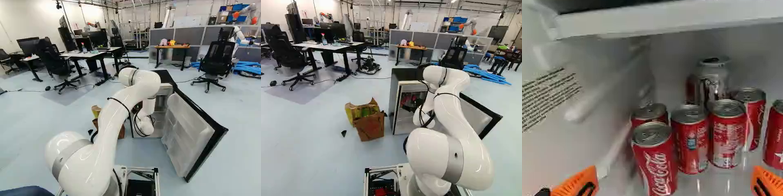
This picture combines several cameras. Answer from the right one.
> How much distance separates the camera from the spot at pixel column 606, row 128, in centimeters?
The spot at pixel column 606, row 128 is at a depth of 25.9 centimeters.
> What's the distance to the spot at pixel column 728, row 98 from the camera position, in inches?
The z-distance from the camera to the spot at pixel column 728, row 98 is 12.9 inches.
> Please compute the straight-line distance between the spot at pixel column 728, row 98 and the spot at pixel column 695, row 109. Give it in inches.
The distance of the spot at pixel column 728, row 98 from the spot at pixel column 695, row 109 is about 2.9 inches.
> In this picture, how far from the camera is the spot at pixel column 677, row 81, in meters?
Relative to the camera, the spot at pixel column 677, row 81 sits at a depth of 0.453 meters.
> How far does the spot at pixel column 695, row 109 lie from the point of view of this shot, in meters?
The range from the camera to the spot at pixel column 695, row 109 is 0.295 meters.
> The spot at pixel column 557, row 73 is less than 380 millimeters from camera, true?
Yes.
